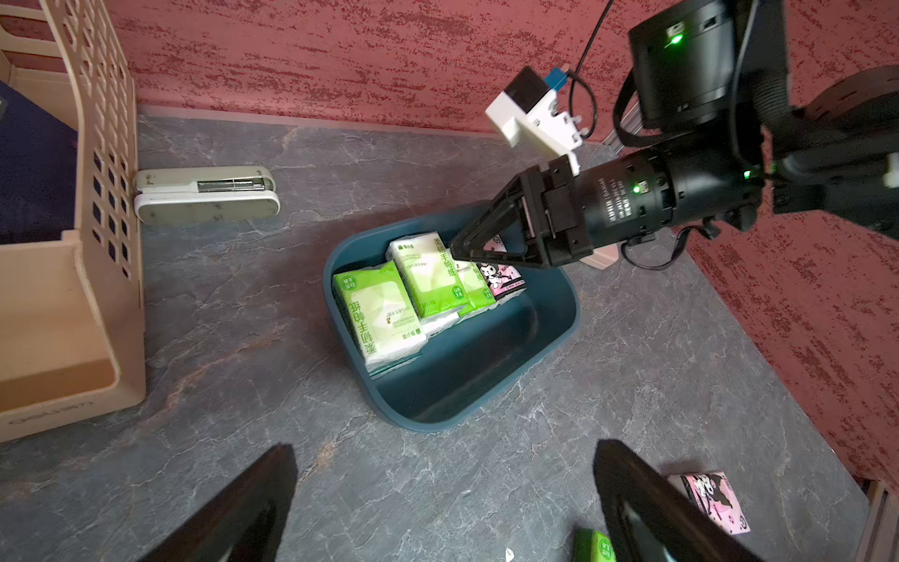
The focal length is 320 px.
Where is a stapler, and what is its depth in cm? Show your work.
Pixel: (207, 195)
Endpoints: (205, 167), (207, 221)
Apparent span = √((207 - 205)² + (221 - 167)²) = 54 px
Physical span ≈ 4.6 cm
Distance from the camera = focal length · physical span / apparent span = 320 · 4.6 / 54 = 27.3 cm
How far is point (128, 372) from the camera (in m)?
0.19
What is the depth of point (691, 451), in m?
0.39
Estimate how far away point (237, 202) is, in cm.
28.5
